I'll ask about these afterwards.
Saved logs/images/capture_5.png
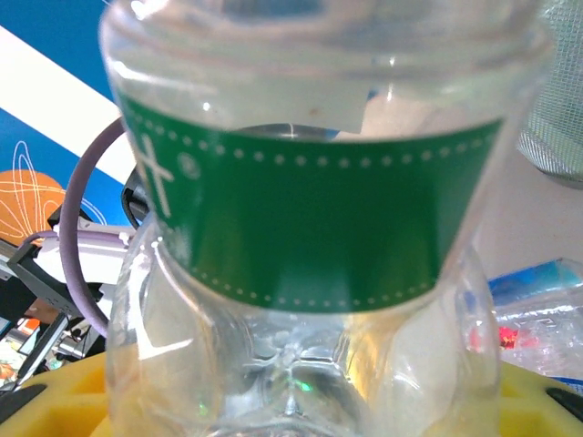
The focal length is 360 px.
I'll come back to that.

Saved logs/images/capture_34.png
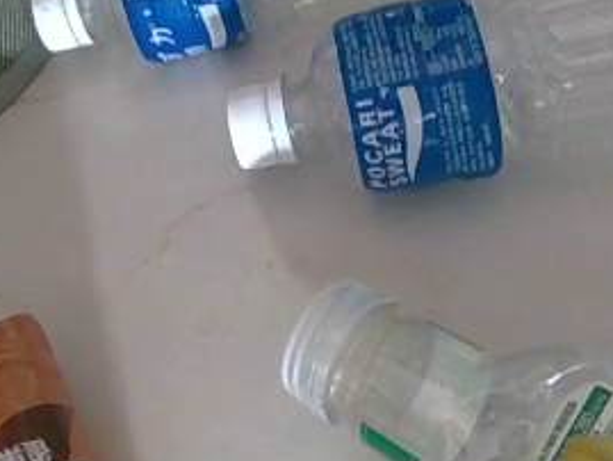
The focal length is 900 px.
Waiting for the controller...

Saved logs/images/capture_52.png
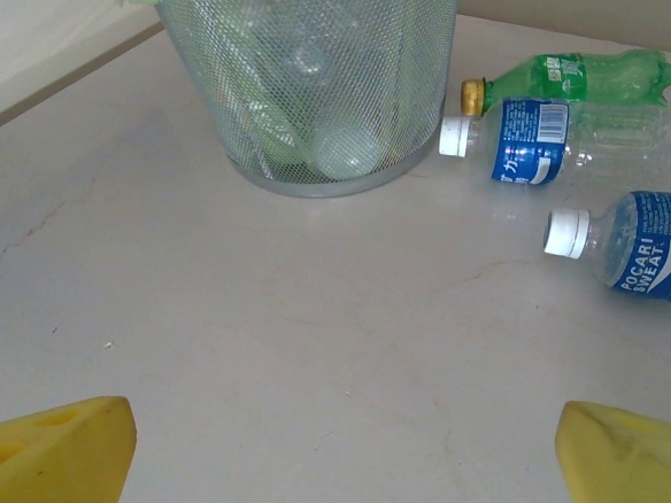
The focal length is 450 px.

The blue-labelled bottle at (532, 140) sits 31.8 centimetres from the camera.
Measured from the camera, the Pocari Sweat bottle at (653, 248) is 24.7 centimetres away.
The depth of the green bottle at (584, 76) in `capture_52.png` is 35.0 centimetres.
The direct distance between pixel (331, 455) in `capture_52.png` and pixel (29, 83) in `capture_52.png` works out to 61.5 centimetres.
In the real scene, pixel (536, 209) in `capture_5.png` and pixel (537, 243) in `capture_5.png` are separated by 4.7 centimetres, point to point.
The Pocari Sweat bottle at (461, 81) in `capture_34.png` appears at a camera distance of 29.0 centimetres.
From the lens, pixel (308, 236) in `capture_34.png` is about 33.6 centimetres away.
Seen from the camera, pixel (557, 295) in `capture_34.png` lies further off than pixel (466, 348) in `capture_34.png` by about 4.8 centimetres.
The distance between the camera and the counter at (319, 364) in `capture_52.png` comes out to 28.6 centimetres.
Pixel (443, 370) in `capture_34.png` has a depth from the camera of 25.4 centimetres.
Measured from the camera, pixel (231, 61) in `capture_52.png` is 30.3 centimetres away.
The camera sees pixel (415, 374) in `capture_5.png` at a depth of 7.1 centimetres.
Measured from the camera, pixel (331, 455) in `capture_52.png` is 25.0 centimetres away.
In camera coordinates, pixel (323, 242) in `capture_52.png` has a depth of 35.1 centimetres.
